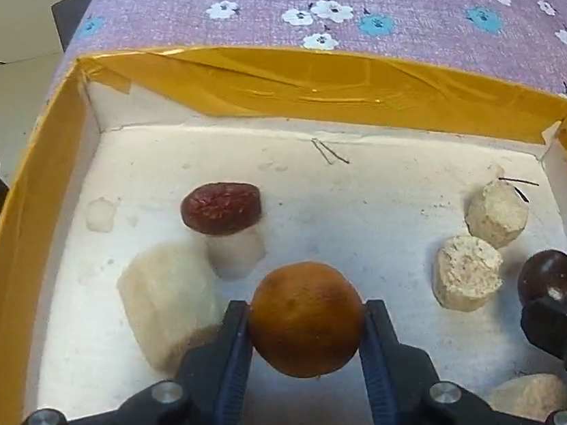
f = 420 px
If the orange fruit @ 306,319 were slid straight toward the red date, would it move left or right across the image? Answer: left
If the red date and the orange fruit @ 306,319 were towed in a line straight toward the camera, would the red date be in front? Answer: no
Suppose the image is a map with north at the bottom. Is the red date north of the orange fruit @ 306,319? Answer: no
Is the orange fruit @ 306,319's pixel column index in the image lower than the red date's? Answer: no
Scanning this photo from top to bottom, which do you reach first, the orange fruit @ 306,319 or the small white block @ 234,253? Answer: the small white block
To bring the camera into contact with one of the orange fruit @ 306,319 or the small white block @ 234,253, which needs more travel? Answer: the small white block
